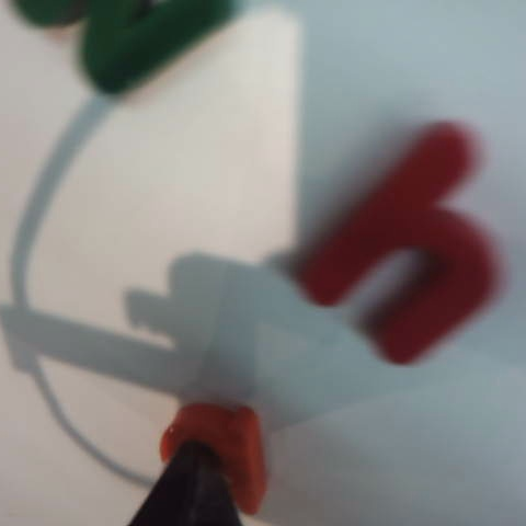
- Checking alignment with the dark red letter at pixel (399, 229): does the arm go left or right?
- right
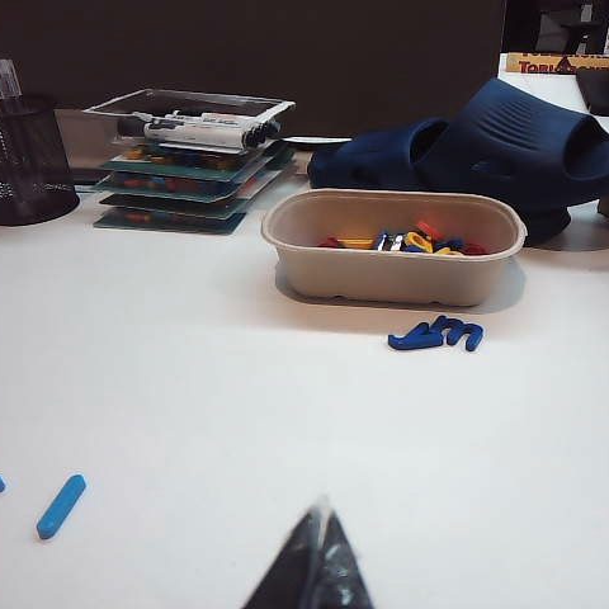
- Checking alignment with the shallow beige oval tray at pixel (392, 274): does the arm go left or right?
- right
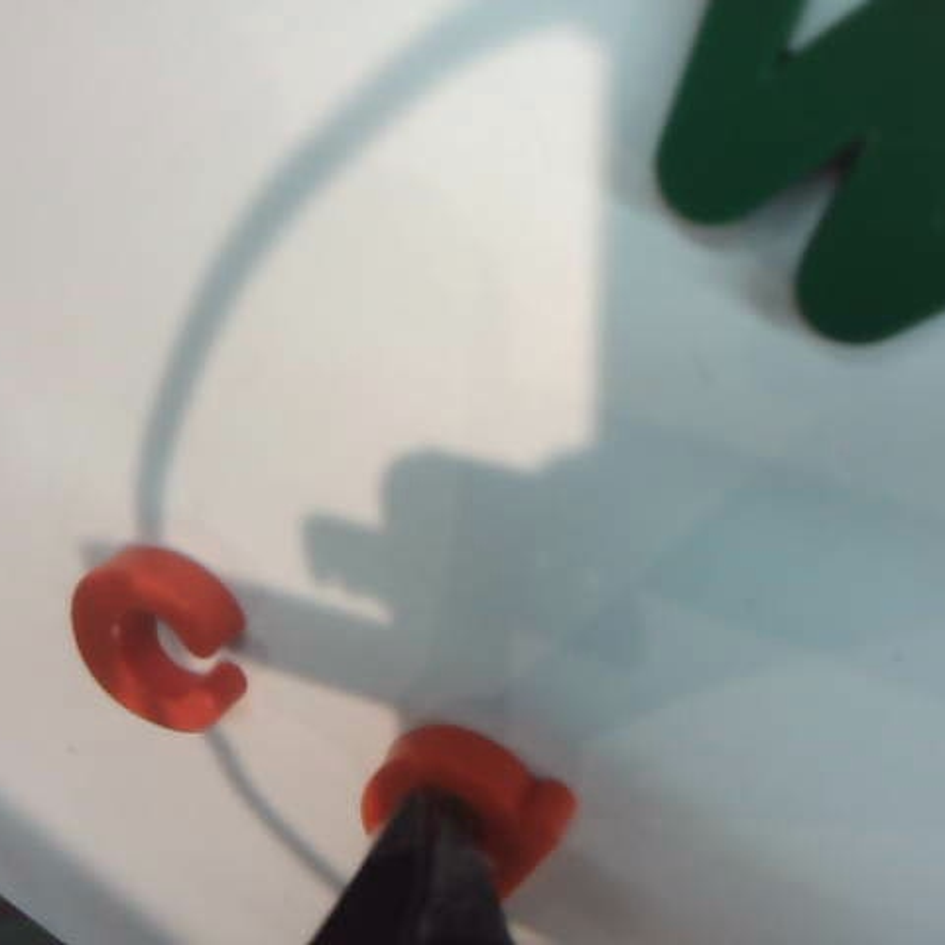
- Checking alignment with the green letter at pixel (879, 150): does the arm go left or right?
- right
